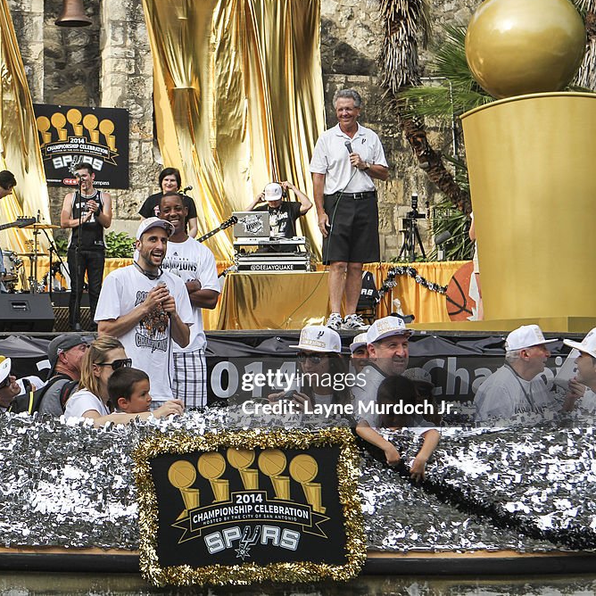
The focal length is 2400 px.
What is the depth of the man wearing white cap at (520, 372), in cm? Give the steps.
Opposite edges: (515, 329), (515, 415)
Actual span ≈ 30.9 cm
Apparent span = 415 − 329 = 86 px
Distance from the camera = focal length × actual span ÷ apparent span = 2400 × 30.9 ÷ 86 = 862.3 cm
